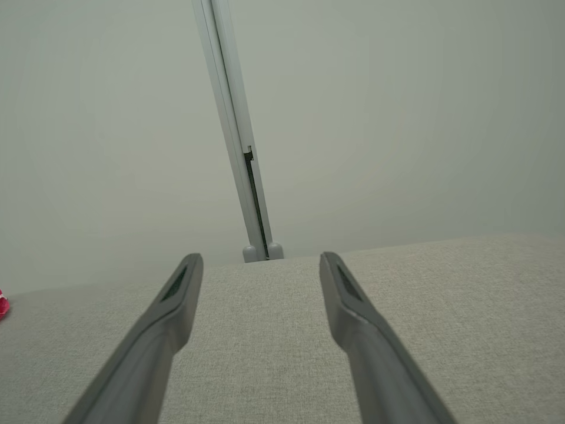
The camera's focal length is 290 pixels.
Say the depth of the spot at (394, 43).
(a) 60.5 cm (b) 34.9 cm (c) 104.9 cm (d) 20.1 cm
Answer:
(a) 60.5 cm
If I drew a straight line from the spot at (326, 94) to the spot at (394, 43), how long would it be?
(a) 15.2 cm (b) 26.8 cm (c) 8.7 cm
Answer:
(a) 15.2 cm
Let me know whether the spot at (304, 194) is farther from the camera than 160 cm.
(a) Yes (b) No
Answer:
(b) No
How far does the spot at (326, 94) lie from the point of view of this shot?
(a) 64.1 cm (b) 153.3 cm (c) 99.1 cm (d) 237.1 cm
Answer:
(a) 64.1 cm
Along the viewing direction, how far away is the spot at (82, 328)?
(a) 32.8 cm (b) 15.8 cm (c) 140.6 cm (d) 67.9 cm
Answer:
(a) 32.8 cm
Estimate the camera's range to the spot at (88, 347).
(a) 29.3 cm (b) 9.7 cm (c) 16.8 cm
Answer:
(a) 29.3 cm
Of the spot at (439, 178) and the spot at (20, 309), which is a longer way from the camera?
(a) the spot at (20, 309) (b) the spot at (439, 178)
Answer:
(b) the spot at (439, 178)
